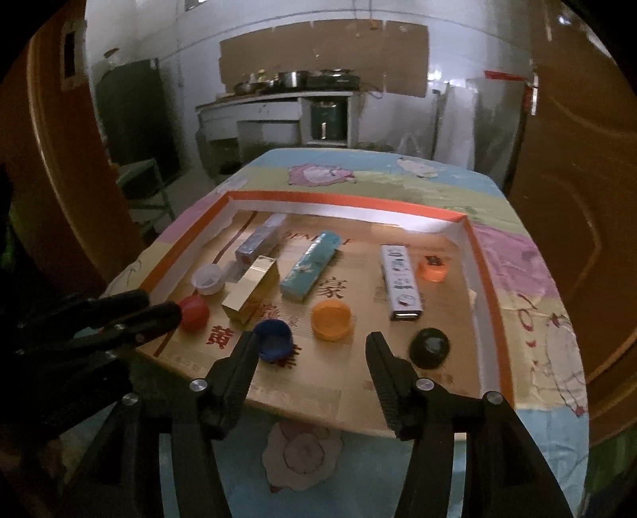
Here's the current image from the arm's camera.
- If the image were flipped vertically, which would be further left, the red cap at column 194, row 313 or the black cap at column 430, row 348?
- The red cap.
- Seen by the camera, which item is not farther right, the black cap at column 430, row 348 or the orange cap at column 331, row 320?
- The orange cap.
